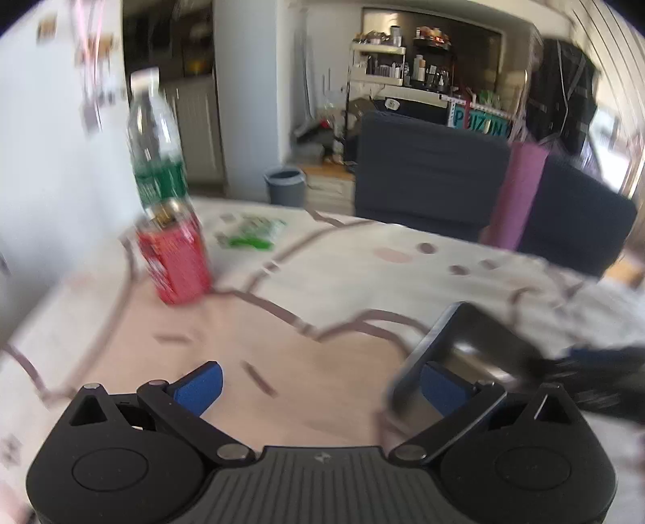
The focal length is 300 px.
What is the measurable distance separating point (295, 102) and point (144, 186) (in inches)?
77.28

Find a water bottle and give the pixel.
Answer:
(155, 148)

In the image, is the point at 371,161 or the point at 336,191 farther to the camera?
the point at 336,191

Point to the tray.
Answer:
[471, 343]

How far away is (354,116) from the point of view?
1.638m

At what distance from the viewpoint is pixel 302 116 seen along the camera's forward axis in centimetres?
196.3

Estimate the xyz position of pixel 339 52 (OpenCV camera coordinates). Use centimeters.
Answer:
(12.8, -174.7, 165.6)

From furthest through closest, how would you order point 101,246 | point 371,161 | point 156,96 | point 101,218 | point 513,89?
point 513,89 → point 101,218 → point 371,161 → point 101,246 → point 156,96

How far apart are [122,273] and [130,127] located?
7.22 inches

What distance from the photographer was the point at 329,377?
0.242 m

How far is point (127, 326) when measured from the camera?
0.268 metres

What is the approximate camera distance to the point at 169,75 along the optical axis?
1724mm

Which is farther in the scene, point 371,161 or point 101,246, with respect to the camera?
point 371,161

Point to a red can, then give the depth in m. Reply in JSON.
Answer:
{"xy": [175, 262], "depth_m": 0.257}

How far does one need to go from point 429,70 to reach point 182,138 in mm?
1799

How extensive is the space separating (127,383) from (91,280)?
0.190 m

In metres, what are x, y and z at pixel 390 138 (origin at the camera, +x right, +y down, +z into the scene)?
(0.161, -0.363, 0.621)

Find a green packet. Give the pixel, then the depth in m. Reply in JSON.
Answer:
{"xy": [250, 233], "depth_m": 0.384}

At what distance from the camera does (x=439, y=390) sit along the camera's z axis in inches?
4.57

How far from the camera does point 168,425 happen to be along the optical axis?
0.068 meters

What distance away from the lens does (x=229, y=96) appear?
5.252 ft
